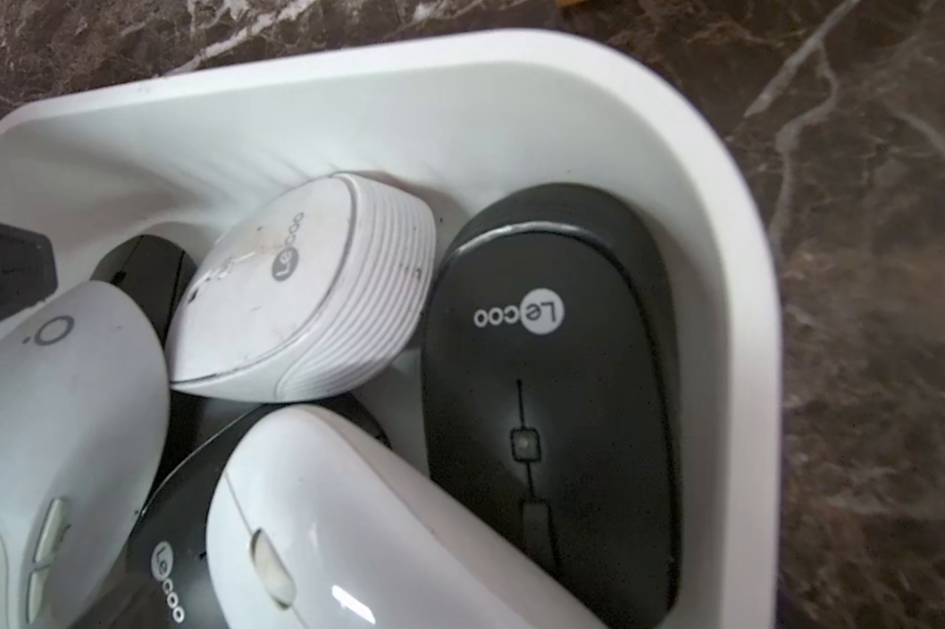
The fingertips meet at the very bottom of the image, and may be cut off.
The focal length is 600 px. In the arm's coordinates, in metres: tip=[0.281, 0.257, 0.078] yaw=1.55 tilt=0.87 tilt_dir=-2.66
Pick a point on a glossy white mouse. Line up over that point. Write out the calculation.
Glossy white mouse: pixel (416, 613)
Where the gripper would land: (437, 609)
Error right in the image: about -0.004 m
Error up in the image: about -0.001 m
Image right, in the arm's axes = (cos(yaw), sin(yaw)) = (cos(1.55), sin(1.55)) = (0.021, 1.000)
Image up, in the arm's axes = (-sin(yaw), cos(yaw)) = (-1.000, 0.021)
Move = error right * image right + error up * image up = -0.004 * (0.021, 1.000) + (-0.001) * (-1.000, 0.021) = (0.001, -0.004) m
Target = tip + move = (0.281, 0.257) + (0.001, -0.004) = (0.282, 0.253) m
Length of the move = sqrt(0.001^2 + (-0.004)^2) = 0.004 m
Lined up already (within 0.02 m)? 0.004 < 0.02, so yes
